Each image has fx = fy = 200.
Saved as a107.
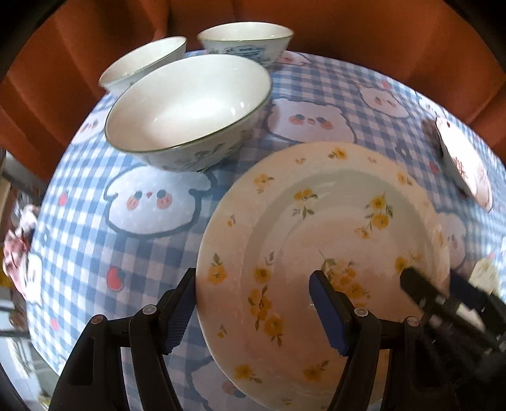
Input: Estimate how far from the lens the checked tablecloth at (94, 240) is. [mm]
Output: About 146 millimeters from the camera.
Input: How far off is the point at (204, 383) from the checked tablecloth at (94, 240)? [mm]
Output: Straight line: 167 millimeters.
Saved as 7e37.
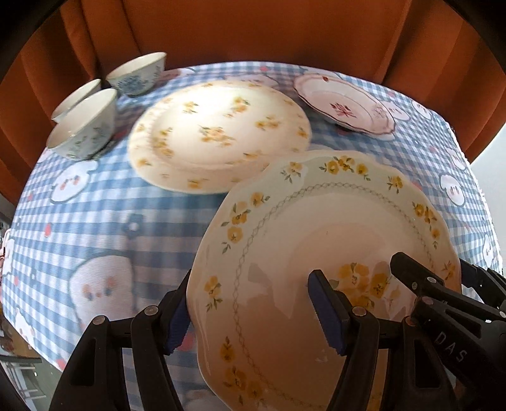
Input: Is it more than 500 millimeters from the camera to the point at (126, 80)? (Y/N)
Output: N
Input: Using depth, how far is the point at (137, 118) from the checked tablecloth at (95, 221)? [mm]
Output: roughly 187 millimeters
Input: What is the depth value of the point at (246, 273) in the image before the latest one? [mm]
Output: Somewhere near 108 millimeters.
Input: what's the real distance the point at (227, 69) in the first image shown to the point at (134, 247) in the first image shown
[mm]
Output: approx 173 millimeters
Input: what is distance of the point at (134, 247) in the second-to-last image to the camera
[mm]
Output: Its depth is about 145 millimeters.
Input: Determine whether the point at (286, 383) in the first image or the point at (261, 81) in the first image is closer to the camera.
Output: It's the point at (286, 383) in the first image.
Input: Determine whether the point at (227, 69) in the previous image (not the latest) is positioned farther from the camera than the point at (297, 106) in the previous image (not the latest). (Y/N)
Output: N
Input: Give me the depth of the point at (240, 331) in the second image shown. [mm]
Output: Estimated at 97 millimeters.
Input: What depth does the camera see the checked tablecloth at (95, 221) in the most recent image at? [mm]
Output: Its depth is about 166 millimeters.
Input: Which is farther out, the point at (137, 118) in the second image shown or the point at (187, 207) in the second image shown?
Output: The point at (137, 118) in the second image shown.
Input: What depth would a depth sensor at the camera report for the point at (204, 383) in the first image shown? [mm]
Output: It's 110 millimeters away.
